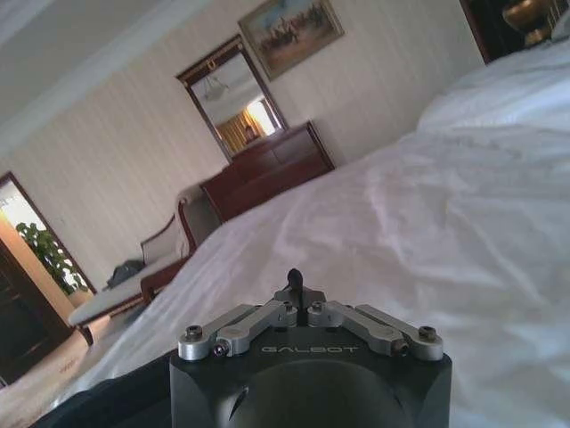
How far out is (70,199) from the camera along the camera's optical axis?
3952 mm

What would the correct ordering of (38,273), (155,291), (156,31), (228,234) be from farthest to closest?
(38,273), (156,31), (155,291), (228,234)

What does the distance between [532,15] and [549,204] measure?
1.987 metres

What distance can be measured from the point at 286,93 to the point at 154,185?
67.55 inches

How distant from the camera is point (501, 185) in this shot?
547mm

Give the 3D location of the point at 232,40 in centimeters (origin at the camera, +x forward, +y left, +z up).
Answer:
(324.8, 45.0, 164.9)

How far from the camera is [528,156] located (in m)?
0.627

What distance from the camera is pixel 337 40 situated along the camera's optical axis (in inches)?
124.44

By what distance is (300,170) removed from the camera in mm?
3081

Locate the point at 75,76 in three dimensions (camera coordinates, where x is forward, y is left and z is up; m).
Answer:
(3.436, 2.044, 1.396)

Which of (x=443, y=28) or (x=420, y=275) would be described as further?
(x=443, y=28)

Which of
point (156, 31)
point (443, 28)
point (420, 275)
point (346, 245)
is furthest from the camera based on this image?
point (156, 31)

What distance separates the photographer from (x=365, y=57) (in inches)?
124.69

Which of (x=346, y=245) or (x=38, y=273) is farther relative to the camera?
(x=38, y=273)

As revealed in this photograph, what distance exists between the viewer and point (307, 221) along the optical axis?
938mm

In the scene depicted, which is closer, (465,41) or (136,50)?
(465,41)

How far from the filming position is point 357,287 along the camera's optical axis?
0.506 metres

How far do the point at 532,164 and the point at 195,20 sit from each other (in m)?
3.443

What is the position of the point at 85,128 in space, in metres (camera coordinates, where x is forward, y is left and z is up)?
(3.709, 2.089, 0.941)

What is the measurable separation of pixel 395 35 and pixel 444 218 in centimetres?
311.8

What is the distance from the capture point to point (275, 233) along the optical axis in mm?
1013

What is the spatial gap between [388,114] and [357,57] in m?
0.594

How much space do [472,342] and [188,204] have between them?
2.900 m
